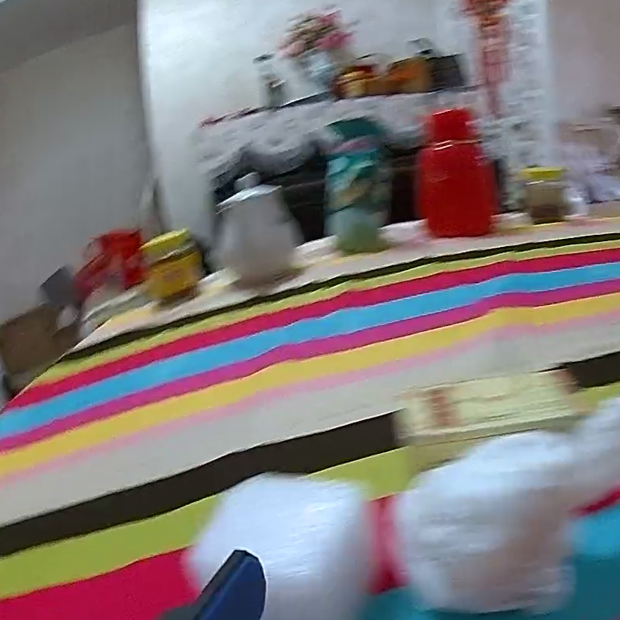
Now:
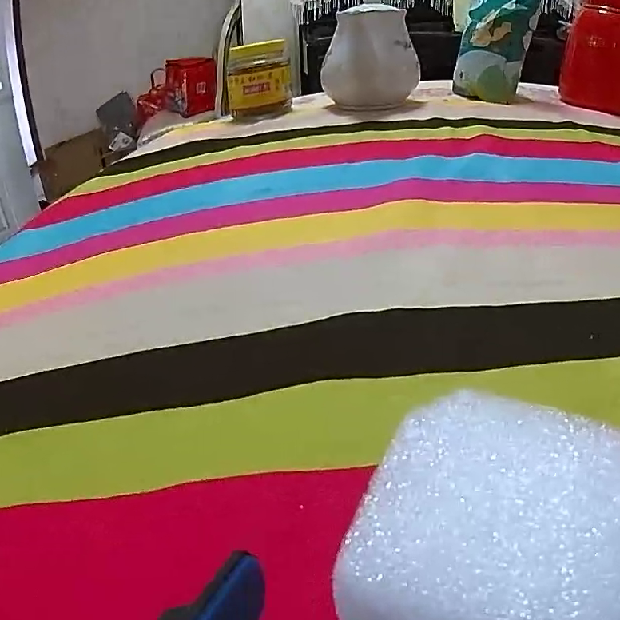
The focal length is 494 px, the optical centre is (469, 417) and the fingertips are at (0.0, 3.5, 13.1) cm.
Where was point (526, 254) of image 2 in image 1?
[360, 385]
